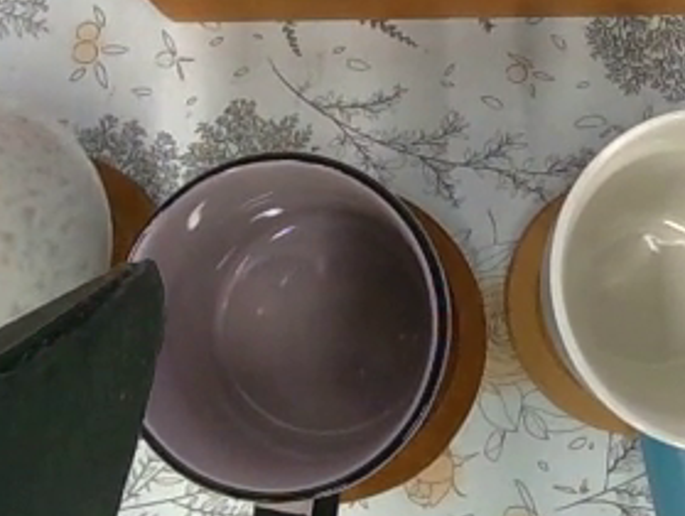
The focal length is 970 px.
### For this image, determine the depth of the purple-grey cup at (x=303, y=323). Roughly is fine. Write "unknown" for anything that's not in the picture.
about 34 centimetres

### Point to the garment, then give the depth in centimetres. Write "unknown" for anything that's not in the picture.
unknown

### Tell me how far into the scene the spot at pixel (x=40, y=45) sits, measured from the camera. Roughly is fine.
about 37 centimetres

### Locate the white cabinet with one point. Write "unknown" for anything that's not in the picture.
unknown

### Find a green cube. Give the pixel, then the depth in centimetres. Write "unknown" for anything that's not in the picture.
unknown

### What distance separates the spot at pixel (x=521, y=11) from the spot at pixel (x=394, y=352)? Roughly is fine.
about 13 centimetres

